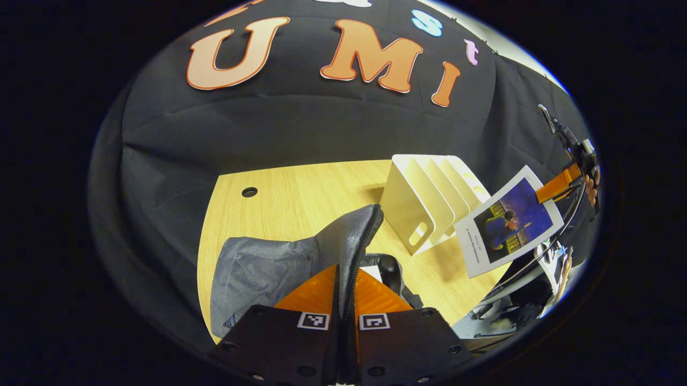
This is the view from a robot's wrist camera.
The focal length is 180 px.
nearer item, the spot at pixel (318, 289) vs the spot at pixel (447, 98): The spot at pixel (318, 289).
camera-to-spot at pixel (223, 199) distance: 477 millimetres.
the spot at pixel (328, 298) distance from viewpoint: 84 millimetres.
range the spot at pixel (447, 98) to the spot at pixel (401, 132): 356 millimetres.
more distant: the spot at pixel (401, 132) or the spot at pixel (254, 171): The spot at pixel (401, 132).
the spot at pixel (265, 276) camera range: 280 millimetres.
